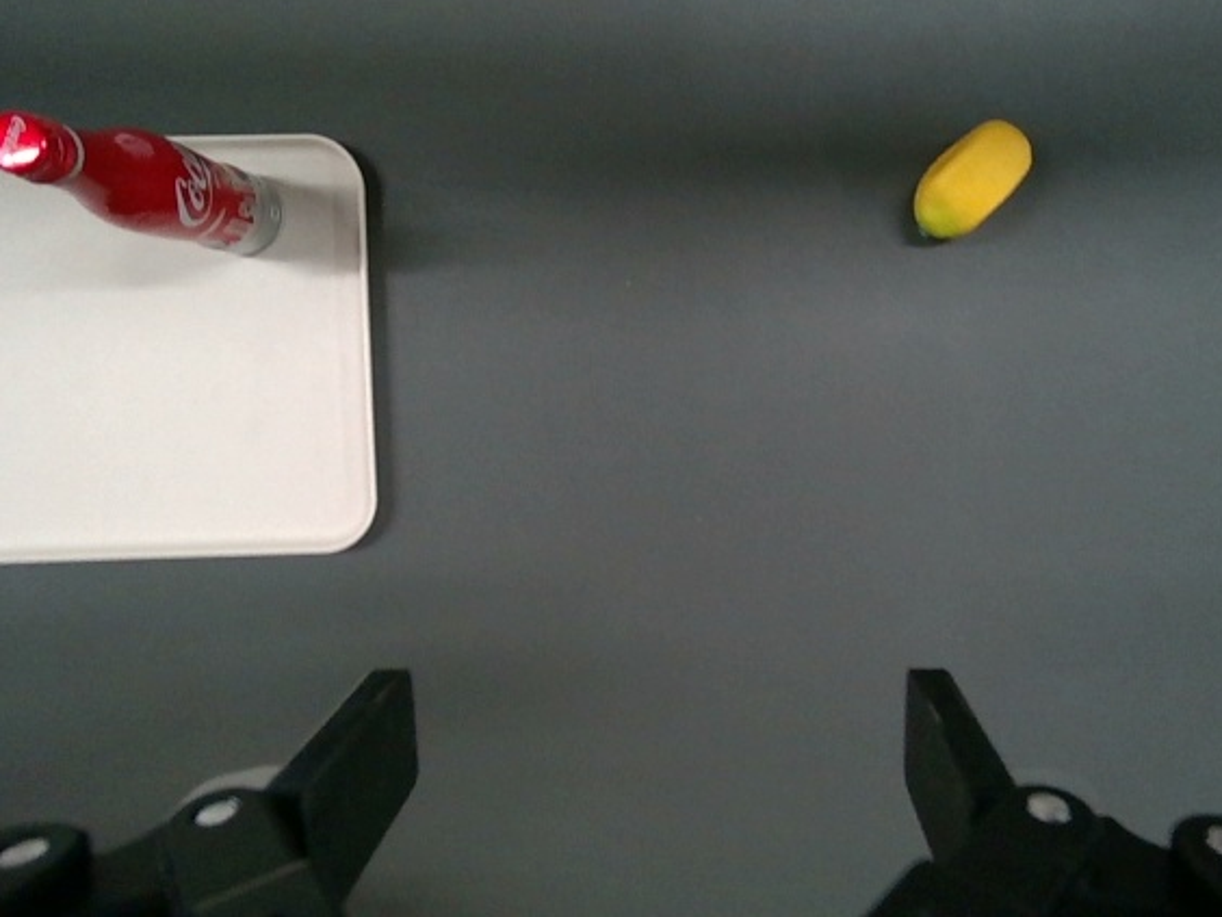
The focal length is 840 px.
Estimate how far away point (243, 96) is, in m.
0.525
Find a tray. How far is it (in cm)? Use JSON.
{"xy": [185, 384], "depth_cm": 53.4}
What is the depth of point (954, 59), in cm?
54.9
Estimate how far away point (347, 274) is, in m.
0.534
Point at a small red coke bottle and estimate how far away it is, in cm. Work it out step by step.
Pixel: (141, 181)
Endpoints: (125, 228), (149, 133)
Size in the image = √((149 - 125)² + (228 - 133)²) = 98 px
True size ≈ 4.8 cm
Distance = focal length · true size / size in the image = 840 · 4.8 / 98 = 41.1 cm
